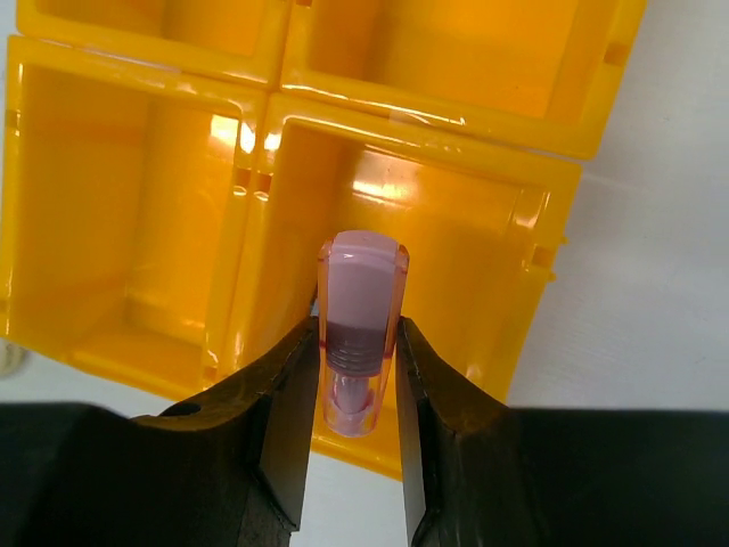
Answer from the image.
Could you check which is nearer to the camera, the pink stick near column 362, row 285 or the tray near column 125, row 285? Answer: Pretty sure it's the pink stick.
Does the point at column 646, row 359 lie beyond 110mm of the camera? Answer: yep
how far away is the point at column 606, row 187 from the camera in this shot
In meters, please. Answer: About 0.224m from the camera.
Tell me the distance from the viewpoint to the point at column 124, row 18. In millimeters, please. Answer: About 220mm.
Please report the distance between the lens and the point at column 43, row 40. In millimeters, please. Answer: 184mm from the camera.
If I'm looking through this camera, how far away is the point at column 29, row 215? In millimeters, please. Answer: Around 206mm.
